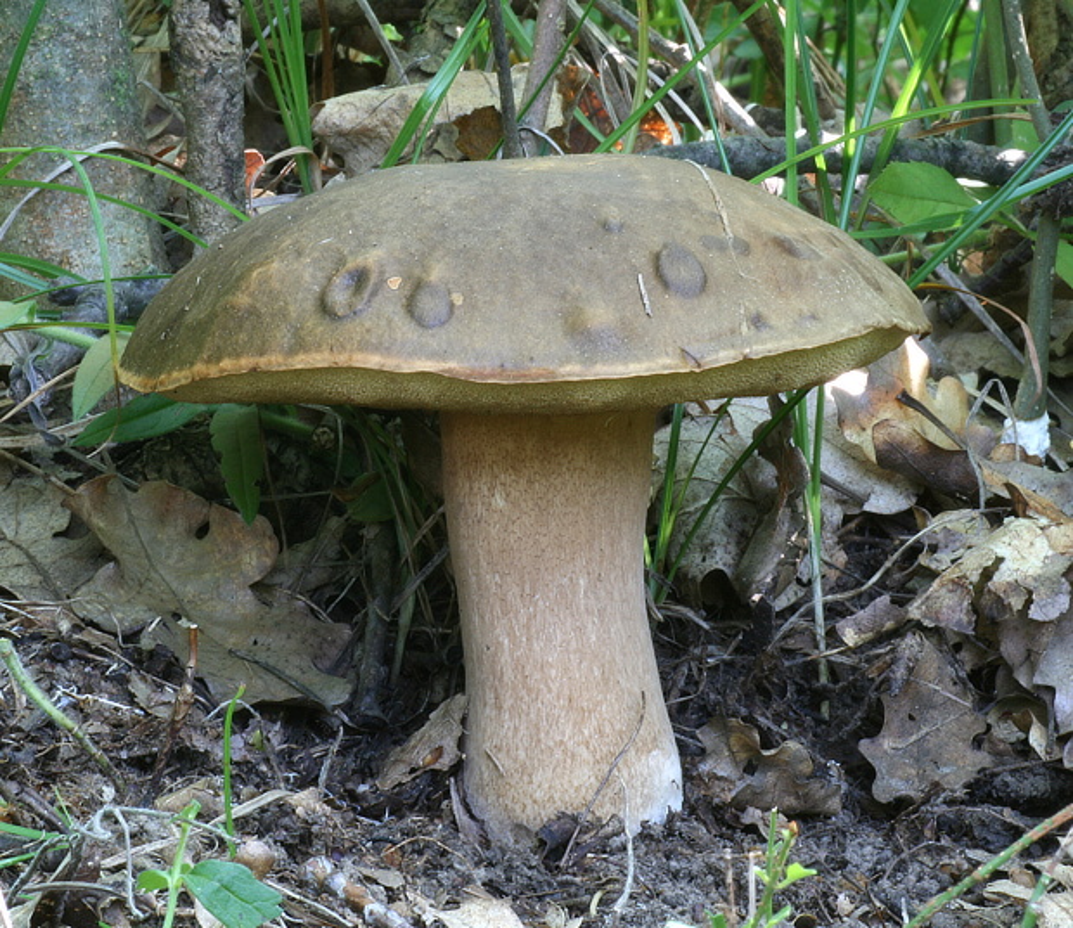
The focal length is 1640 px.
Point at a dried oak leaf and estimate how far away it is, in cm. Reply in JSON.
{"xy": [205, 591], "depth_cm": 35.5}
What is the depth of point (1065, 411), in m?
0.406
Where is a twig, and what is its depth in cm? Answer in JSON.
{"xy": [606, 779], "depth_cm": 31.7}
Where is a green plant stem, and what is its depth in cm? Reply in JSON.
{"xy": [1039, 321], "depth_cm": 38.6}
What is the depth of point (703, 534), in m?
0.380
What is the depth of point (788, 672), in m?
0.356
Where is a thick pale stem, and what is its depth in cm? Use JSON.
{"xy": [556, 620], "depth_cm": 31.4}
